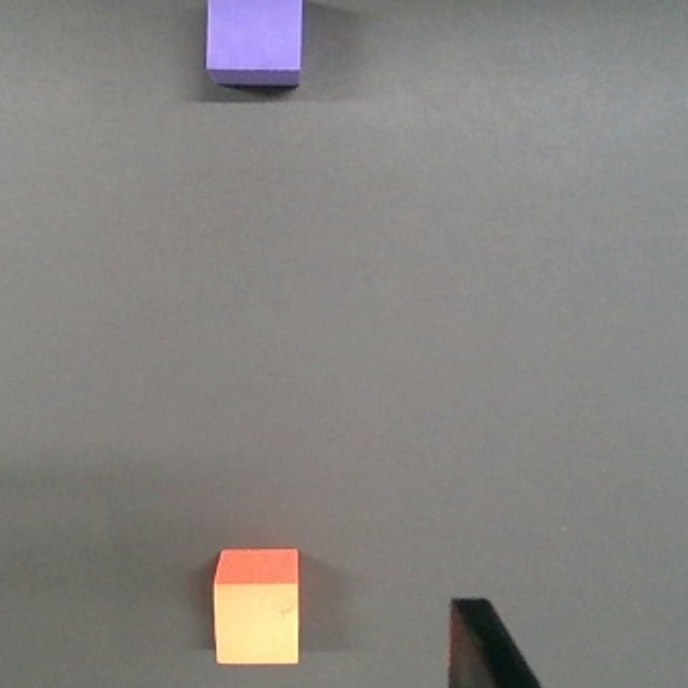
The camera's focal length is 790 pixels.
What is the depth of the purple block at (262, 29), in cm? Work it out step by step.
Actual size: about 6.2 cm
Opposite edges: (207, 29), (301, 29)
Size in the image = 301 - 207 = 94 px
Distance = focal length * actual size / size in the image = 790 * 6.2 / 94 = 52.1 cm
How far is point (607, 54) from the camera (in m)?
0.557
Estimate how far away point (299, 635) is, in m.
0.639
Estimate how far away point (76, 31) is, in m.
0.572
